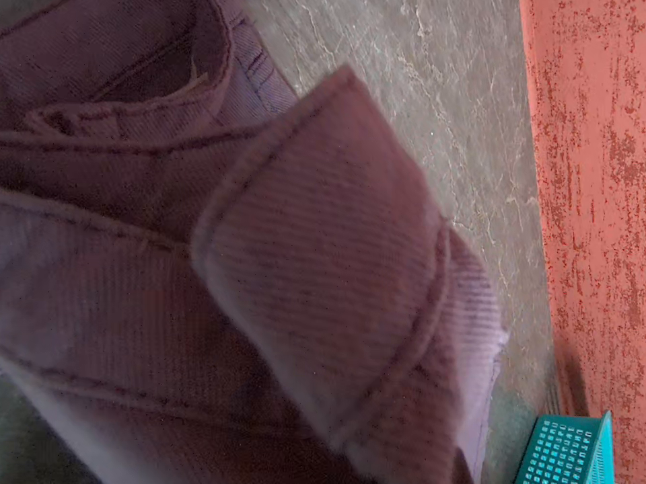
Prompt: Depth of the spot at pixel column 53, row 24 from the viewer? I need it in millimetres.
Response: 183 millimetres

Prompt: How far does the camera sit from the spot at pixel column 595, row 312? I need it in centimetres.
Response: 66.5 centimetres

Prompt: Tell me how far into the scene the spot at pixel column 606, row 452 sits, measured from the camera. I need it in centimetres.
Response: 70.8 centimetres

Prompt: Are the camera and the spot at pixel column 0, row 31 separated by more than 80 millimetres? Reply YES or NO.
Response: YES

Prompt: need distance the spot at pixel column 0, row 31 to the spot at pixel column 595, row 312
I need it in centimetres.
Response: 75.5 centimetres

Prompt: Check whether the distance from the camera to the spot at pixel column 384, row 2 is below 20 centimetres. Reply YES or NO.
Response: NO

